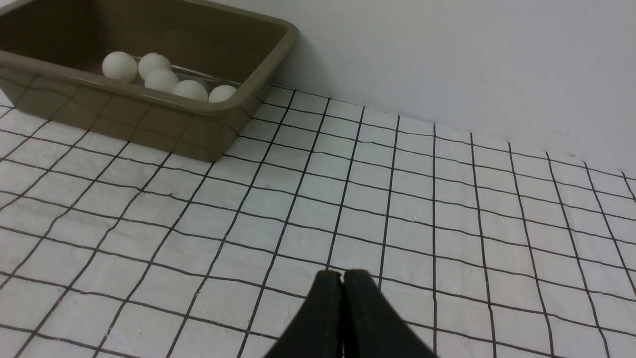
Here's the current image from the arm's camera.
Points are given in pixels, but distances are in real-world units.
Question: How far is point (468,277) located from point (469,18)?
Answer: around 28.6 centimetres

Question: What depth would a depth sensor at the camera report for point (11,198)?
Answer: around 40.8 centimetres

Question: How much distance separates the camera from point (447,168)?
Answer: around 53.2 centimetres

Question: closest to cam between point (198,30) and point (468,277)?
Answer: point (468,277)

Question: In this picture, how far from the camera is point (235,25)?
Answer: around 55.9 centimetres

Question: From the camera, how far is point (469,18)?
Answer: around 50.3 centimetres

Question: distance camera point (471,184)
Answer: around 51.5 centimetres

